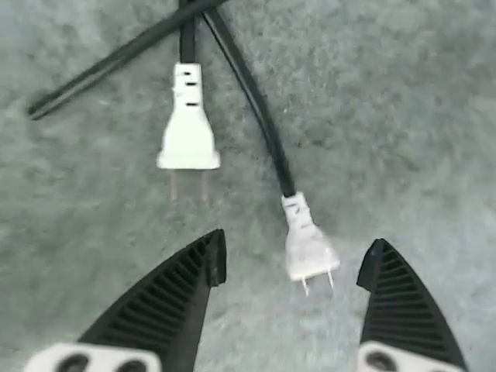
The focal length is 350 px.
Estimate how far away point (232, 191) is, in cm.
15.8
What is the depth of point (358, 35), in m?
0.140
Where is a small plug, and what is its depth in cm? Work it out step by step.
Pixel: (308, 246)
Opposite edges: (286, 253), (324, 234)
Span in pixels = √((324 - 286)² + (253 - 234)²) = 42 px
Physical span ≈ 1.9 cm
Distance from the camera = focal length · physical span / span in pixels = 350 · 1.9 / 42 = 15.8 cm
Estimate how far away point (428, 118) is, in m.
0.154
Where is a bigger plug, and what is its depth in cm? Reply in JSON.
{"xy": [187, 128], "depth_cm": 13.6}
